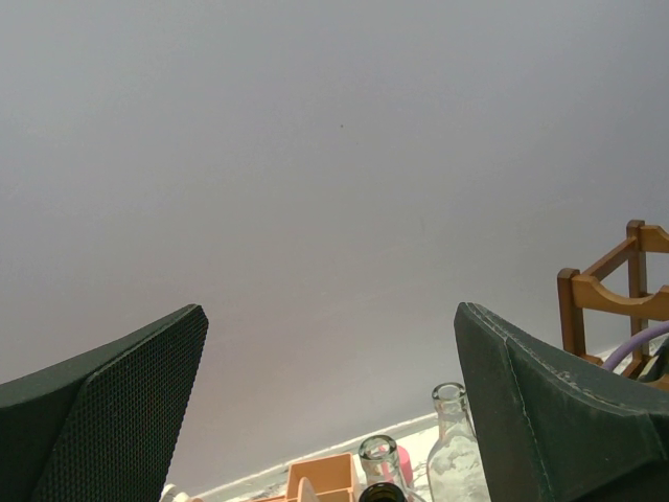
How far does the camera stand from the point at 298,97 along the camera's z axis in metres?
0.603

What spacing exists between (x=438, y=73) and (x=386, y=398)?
0.509m

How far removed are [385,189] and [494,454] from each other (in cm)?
56.4

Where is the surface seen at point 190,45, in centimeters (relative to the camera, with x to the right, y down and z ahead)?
(-17.7, -25.4, 56.5)

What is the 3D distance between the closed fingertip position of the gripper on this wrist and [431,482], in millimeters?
340

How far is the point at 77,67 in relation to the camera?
549 millimetres

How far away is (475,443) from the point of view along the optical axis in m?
0.383

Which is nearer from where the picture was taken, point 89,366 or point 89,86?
point 89,366

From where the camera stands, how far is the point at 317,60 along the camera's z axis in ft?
1.958

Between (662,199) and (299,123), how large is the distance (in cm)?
64.1

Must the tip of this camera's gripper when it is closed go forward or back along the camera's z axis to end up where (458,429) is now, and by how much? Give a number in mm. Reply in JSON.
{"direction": "forward", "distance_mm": 229}

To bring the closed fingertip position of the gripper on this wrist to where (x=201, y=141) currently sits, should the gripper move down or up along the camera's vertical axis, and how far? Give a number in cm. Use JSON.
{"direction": "up", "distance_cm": 16.2}

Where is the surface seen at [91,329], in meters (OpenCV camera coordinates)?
(-0.331, 0.108, 0.624)

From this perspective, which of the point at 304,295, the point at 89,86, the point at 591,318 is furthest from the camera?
the point at 591,318

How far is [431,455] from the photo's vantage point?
41.3 cm

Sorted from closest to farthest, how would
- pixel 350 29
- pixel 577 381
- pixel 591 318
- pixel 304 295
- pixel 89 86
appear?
1. pixel 577 381
2. pixel 89 86
3. pixel 350 29
4. pixel 304 295
5. pixel 591 318

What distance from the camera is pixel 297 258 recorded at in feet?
2.150

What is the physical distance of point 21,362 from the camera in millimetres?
640

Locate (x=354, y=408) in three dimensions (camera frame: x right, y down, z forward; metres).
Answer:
(0.034, 0.257, 0.734)

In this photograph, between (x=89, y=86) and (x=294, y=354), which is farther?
(x=294, y=354)

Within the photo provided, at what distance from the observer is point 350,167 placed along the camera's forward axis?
2.096 feet

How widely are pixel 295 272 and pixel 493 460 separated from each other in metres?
0.557

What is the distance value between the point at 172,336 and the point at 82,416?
42 millimetres

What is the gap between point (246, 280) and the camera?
64.9 cm

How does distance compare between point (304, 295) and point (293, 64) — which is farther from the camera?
point (304, 295)

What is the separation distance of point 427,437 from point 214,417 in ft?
1.089

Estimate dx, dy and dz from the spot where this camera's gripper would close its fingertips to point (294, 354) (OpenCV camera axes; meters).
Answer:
(-0.059, 0.136, 0.541)
